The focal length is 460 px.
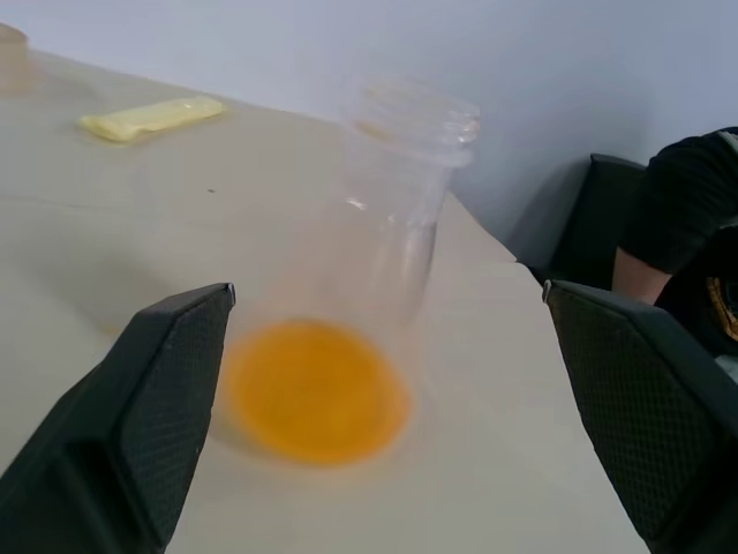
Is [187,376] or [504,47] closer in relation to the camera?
[187,376]

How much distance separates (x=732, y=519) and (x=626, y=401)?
0.019m

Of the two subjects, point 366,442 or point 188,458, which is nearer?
point 188,458

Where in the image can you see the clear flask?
[369,289]

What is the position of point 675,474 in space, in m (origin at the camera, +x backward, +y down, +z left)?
(-0.062, 0.028, -0.043)

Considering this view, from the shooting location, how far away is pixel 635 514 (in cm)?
6.9

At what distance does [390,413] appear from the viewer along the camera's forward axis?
0.247 meters

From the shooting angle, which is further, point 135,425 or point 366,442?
point 366,442

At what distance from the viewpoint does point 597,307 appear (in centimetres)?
8.0

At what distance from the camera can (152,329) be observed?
69 mm

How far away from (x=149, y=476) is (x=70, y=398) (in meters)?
0.015

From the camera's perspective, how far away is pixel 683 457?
0.199 feet

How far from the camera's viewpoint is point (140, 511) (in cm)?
6.0

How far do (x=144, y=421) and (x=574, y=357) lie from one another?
0.249 ft

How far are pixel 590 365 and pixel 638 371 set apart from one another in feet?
0.044

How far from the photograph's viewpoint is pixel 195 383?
3.09 inches

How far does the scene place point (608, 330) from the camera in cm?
7.6

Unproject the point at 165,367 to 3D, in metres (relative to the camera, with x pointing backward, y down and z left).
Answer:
(-0.066, 0.014, 0.029)
